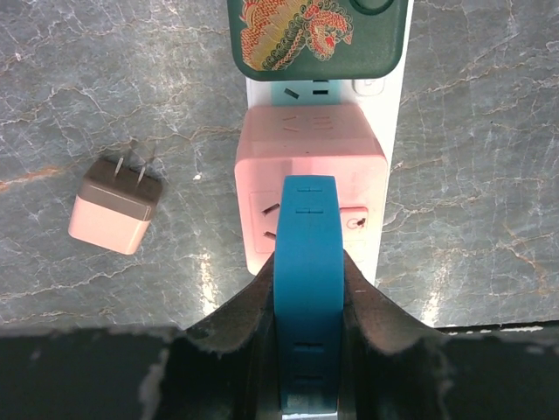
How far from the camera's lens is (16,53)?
0.202 metres

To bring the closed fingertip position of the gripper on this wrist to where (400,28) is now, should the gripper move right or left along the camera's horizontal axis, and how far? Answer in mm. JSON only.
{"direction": "right", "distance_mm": 27}

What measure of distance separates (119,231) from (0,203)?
82mm

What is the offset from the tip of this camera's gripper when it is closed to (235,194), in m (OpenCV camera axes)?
(-0.040, -0.029, 0.103)

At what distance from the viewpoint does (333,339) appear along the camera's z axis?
6.7 centimetres

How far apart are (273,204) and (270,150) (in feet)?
0.069

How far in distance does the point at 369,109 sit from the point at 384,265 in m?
0.144

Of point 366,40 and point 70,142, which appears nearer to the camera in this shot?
point 366,40

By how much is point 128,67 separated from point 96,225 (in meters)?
0.091

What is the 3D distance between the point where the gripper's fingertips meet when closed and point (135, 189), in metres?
0.126

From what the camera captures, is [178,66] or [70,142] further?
[70,142]

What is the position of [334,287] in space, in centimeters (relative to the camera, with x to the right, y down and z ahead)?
(1.3, 1.9, 9.0)

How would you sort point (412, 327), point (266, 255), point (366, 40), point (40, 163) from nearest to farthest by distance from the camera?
1. point (412, 327)
2. point (366, 40)
3. point (266, 255)
4. point (40, 163)

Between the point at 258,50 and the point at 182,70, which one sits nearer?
the point at 258,50

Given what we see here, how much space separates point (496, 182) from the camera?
0.254 meters

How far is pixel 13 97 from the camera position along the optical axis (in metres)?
0.214

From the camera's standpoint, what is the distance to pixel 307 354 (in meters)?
0.094

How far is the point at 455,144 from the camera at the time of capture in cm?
23.7

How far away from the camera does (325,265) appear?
93mm

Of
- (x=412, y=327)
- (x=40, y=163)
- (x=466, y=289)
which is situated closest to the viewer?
(x=412, y=327)

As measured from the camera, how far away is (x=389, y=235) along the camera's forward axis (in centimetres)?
27.6

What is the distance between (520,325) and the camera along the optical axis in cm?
34.5

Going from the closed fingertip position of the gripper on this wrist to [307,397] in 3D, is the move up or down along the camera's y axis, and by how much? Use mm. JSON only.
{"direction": "down", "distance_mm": 31}

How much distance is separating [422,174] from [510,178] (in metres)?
0.067

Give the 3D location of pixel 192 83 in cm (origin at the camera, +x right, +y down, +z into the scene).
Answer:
(-4.7, -6.9, 21.2)

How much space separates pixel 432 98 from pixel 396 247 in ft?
0.375

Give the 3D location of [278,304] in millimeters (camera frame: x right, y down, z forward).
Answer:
(0, 23, 93)
